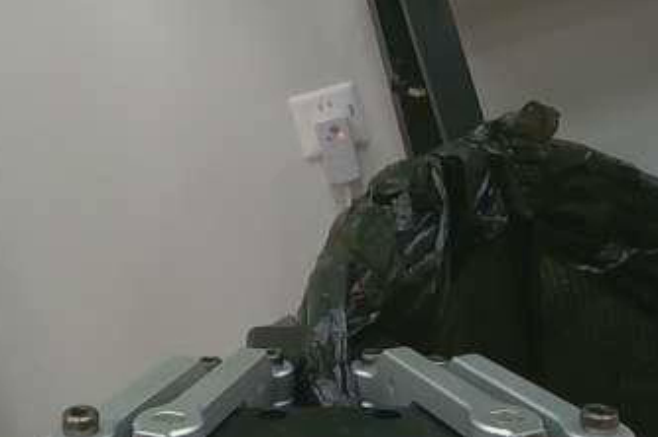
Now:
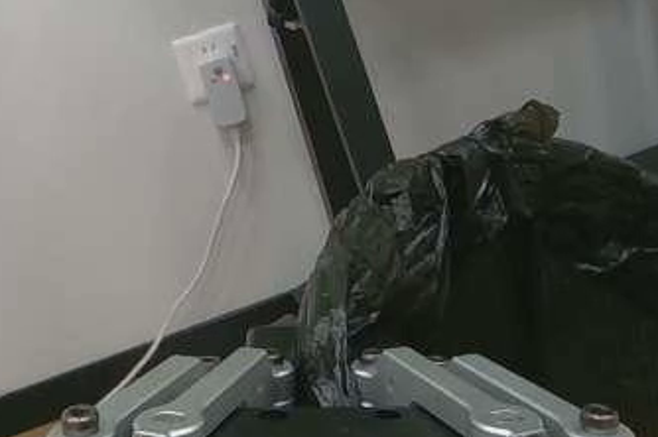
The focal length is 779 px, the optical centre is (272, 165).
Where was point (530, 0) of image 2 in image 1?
[652, 69]
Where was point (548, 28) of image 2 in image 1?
out of view
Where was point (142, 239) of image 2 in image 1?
[251, 288]
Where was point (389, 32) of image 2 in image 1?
[504, 96]
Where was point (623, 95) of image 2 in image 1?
out of view
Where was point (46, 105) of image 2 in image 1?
[167, 154]
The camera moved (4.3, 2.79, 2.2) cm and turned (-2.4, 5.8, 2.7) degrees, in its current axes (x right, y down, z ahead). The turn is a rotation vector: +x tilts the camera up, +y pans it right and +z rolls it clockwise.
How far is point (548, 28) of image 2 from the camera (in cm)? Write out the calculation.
Same point in image 1: out of view, so can't triangulate
Depth by eye: about 106.3 cm
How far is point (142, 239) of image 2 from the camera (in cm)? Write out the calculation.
Same point in image 1: (251, 288)
Lens distortion: small
Without the rotation = (251, 288) rotated by (2.4, -5.8, -2.7) degrees = (177, 258)
Shift in x = 177 - 142 = 35 px
Pixels from centre = 177 - 272 = -95 px
Depth = (focal length * move right - pixels from centre * move ahead) / shift = (779 * 4.3 - (-95) * 2.2) / 35 = (3349.7 - (-209)) / 35 = 3558.7 / 35 = 101.7 cm
